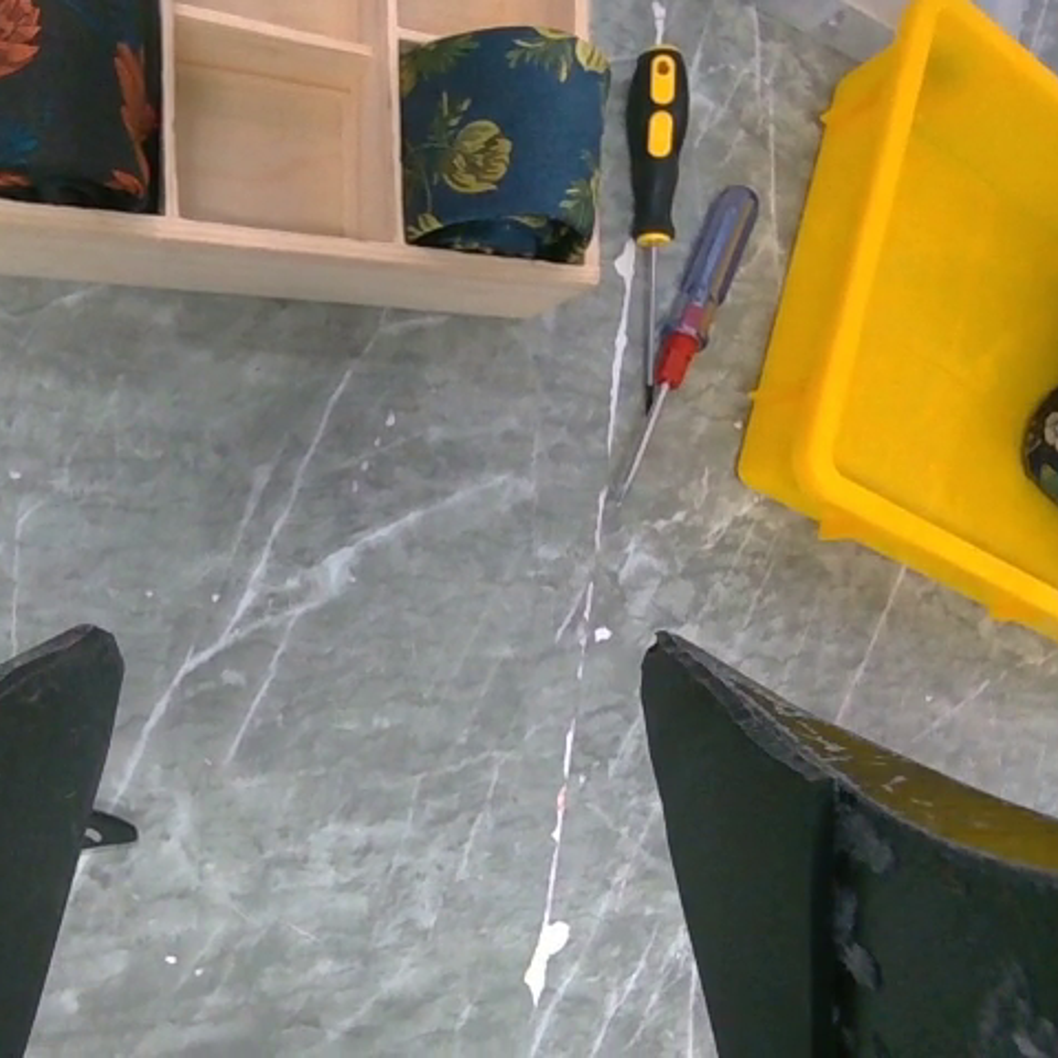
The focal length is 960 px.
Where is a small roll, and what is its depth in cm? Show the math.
Position in the image: (503, 87)
Edges: (401, 130), (601, 150)
Size in the image = sqrt((601 - 401)**2 + (150 - 130)**2) = 201 px
Real size ~ 6.6 cm
Depth = focal length * real size / size in the image = 960 * 6.6 / 201 = 31.5 cm
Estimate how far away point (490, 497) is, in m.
0.386
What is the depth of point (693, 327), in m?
0.411
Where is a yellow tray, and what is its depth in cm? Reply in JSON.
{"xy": [990, 192], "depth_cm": 50.9}
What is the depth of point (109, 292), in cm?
33.0
